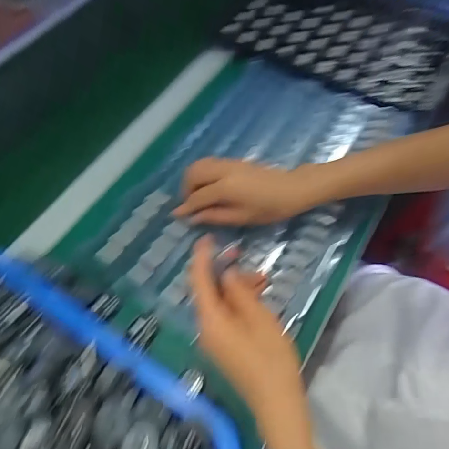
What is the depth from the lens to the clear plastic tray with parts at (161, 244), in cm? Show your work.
Opposite edges: (340, 93), (169, 322)
Physical span across the line of sight ~ 33.3 cm
Apparent span = sqrt((340 - 169)**2 + (322 - 93)**2) = 286 px
Focal length ~ 360 px
Depth = focal length * physical span / apparent span = 360 * 33.3 / 286 = 41.9 cm
